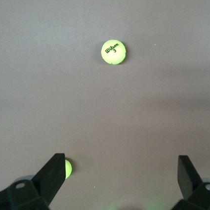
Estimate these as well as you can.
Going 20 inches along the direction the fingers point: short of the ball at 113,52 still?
no
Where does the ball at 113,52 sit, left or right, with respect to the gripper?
The ball at 113,52? left.
